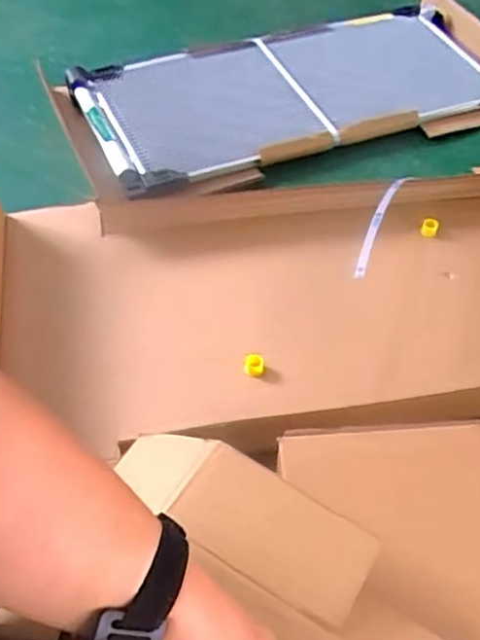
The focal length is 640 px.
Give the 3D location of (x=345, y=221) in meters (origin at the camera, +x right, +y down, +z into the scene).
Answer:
(0.155, -0.143, 0.945)

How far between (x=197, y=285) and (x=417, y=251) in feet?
1.027

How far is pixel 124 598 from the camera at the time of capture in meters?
0.309

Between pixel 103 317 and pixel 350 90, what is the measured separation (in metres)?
0.664

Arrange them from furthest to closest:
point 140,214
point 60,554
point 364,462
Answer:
point 140,214 > point 364,462 > point 60,554

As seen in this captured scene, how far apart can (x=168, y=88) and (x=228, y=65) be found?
0.364 ft

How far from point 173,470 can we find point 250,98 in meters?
0.754

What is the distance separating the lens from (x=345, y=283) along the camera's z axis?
904 millimetres

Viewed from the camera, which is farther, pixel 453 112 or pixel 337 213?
pixel 453 112

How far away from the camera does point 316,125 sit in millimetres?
1046

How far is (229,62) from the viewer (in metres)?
1.123

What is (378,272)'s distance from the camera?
900 millimetres

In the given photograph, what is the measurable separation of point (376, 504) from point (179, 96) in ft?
2.660

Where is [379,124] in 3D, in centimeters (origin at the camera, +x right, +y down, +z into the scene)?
(22.8, -31.6, 106.0)

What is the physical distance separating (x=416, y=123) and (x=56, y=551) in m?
0.966

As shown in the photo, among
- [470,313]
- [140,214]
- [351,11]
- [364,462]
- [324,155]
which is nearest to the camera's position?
[364,462]

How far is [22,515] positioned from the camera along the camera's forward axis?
286mm

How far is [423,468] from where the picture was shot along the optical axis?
572mm

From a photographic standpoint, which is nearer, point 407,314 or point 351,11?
point 407,314

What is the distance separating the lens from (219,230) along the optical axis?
3.091 feet

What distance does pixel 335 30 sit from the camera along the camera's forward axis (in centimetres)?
118.9

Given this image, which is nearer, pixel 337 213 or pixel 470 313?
pixel 470 313

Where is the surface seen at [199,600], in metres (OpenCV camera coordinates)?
(-0.022, 0.154, 0.340)
